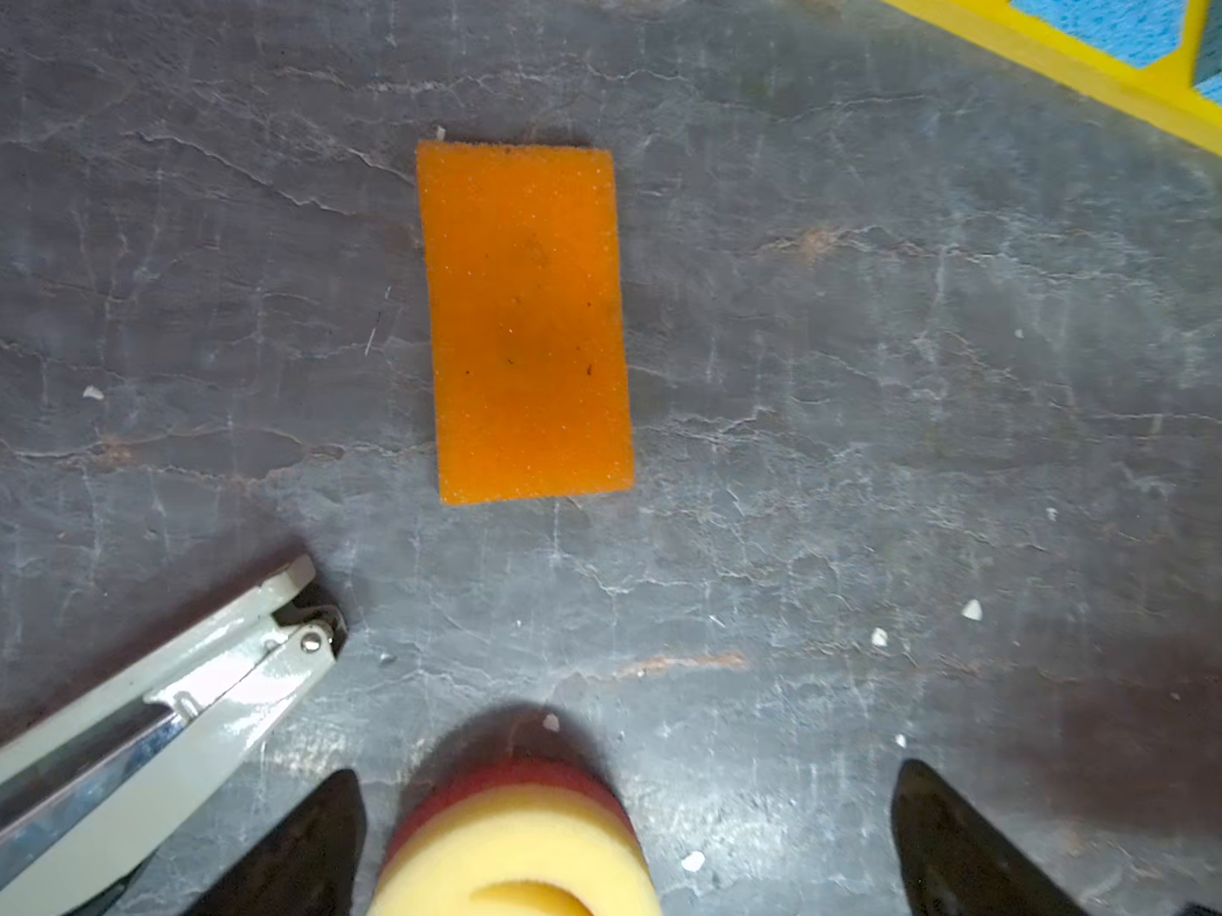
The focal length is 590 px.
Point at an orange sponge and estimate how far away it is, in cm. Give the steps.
Location: (516, 205)
Edge pixels: (431, 324), (620, 310)
Apparent size = sqrt((620 - 431)^2 + (324 - 310)^2) = 190 px
True size ≈ 6.5 cm
Distance = focal length * true size / apparent size = 590 * 6.5 / 190 = 20.2 cm
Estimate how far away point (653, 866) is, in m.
0.232
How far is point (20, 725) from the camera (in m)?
0.188
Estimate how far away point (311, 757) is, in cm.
20.6
